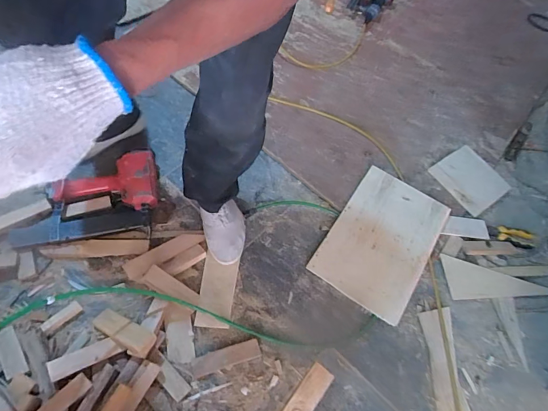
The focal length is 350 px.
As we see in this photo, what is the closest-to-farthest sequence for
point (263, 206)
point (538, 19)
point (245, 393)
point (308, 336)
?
point (245, 393) < point (308, 336) < point (263, 206) < point (538, 19)

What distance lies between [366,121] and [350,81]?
195 mm

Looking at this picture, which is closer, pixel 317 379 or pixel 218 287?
pixel 317 379

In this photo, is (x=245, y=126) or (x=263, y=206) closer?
(x=245, y=126)

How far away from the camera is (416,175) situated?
1026mm

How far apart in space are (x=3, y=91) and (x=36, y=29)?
0.433 meters

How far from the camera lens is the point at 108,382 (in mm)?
678

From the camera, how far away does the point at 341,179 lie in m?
1.010

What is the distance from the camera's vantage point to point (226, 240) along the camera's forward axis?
845 millimetres

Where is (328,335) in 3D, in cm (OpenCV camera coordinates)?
(12.6, 30.2, 82.2)

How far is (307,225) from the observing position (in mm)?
943

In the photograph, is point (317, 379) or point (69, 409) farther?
point (69, 409)

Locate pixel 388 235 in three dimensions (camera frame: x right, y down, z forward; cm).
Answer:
(29.9, 7.9, 92.5)

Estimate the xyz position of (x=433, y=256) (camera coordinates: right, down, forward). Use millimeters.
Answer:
(406, 129, 898)

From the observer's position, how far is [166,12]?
0.298 m

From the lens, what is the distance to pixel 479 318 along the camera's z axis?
2.918ft

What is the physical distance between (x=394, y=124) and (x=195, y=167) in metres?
0.691

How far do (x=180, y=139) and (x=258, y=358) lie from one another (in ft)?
2.008

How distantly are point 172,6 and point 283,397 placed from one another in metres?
0.722

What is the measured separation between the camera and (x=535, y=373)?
801mm

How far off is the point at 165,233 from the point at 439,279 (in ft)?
2.282

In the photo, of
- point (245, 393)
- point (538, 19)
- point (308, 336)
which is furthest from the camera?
point (538, 19)

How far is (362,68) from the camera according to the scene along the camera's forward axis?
124.1 centimetres
